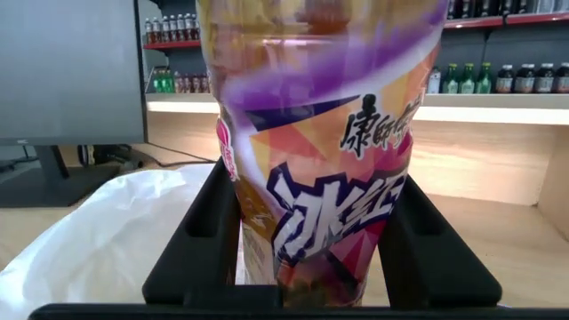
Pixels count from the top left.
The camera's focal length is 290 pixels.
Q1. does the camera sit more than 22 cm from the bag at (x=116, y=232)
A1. yes

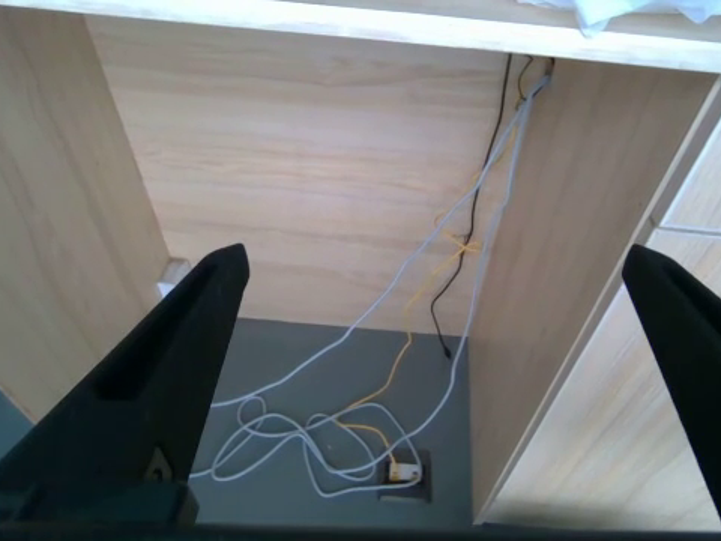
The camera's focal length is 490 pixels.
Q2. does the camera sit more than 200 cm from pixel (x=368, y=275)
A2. no

